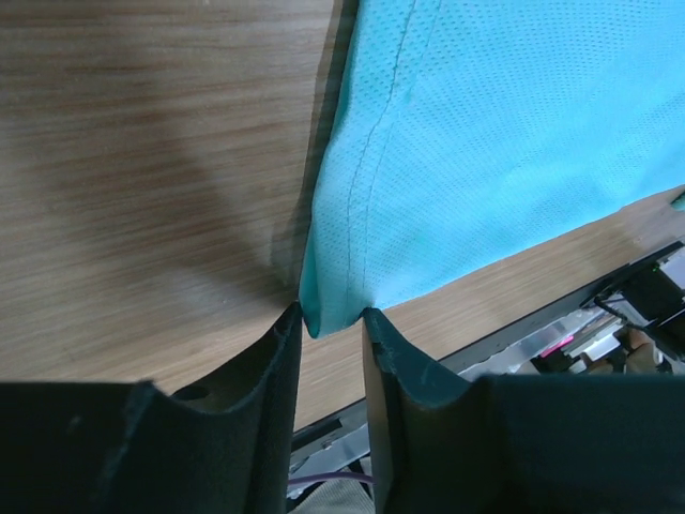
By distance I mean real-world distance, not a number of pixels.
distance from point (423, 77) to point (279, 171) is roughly 3.7 cm
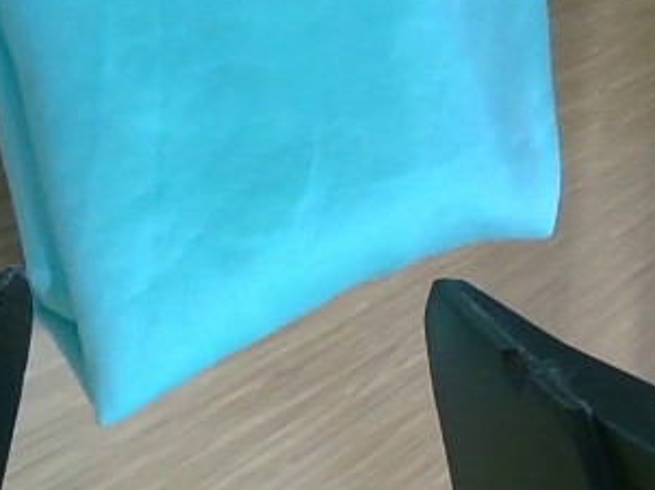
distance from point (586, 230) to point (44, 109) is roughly 35.1 cm
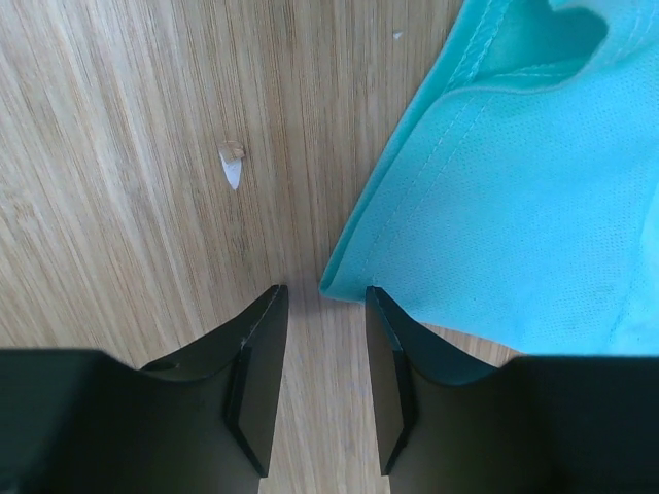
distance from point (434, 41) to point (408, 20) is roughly 1.0 cm
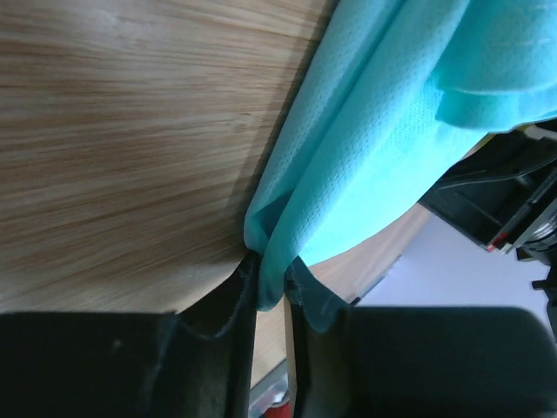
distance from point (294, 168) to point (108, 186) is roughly 5.8 cm
